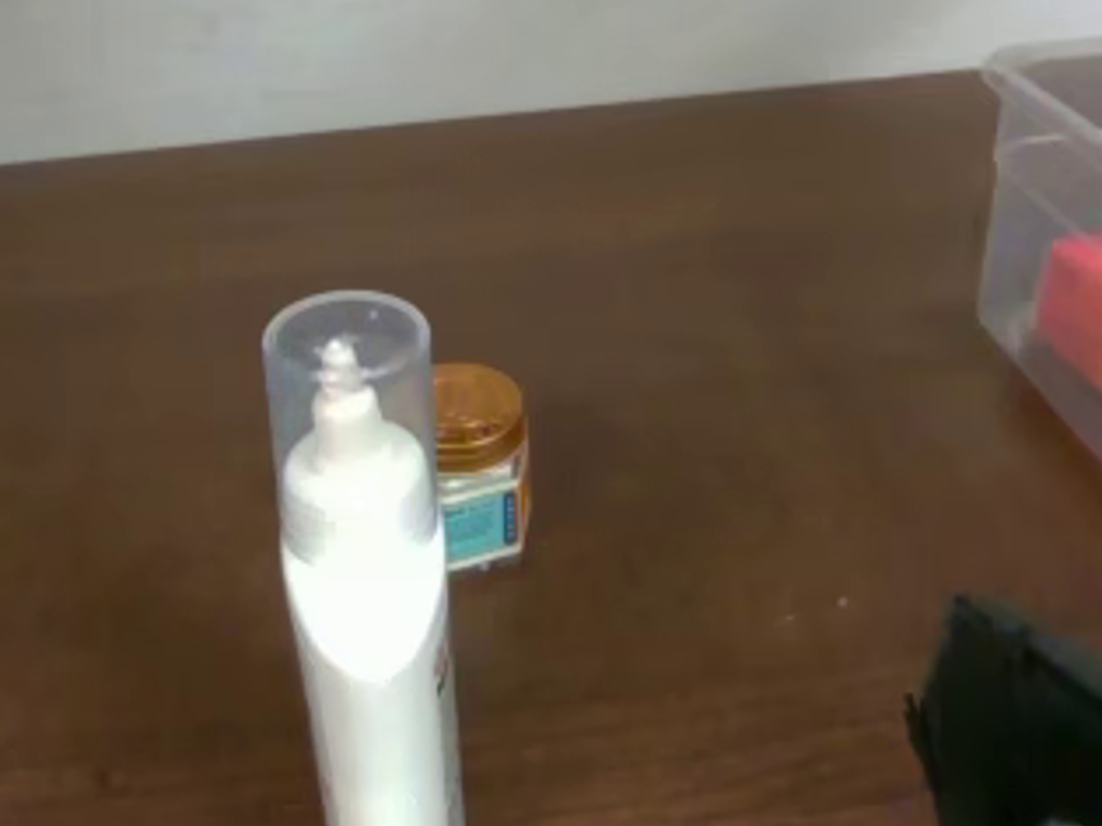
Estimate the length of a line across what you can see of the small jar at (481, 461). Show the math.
Actual size ≈ 5.9 cm
Edge pixels: (477, 367), (487, 566)
Size in pixels = √((487 − 477)² + (566 − 367)²) = 199 px
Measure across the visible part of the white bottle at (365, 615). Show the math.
Actual size ≈ 2.7 cm
Edge pixels: (295, 620), (445, 610)
Size in pixels = √((445 − 295)² + (620 − 610)²) = 150 px
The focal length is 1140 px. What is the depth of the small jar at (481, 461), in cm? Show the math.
Depth = focal length × actual size ÷ size in pixels = 1140 × 5.9 ÷ 199 = 33.8 cm
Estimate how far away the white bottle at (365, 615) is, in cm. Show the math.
Depth = focal length × actual size ÷ size in pixels = 1140 × 2.7 ÷ 150 = 20.5 cm
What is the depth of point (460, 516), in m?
0.320
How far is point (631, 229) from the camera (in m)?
0.509
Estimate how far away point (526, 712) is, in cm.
29.1
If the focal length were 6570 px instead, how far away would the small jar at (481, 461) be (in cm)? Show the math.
Depth = focal length × actual size ÷ size in pixels = 6570 × 5.9 ÷ 199 = 194.8 cm
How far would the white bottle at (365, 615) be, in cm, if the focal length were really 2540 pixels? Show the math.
Depth = focal length × actual size ÷ size in pixels = 2540 × 2.7 ÷ 150 = 45.7 cm
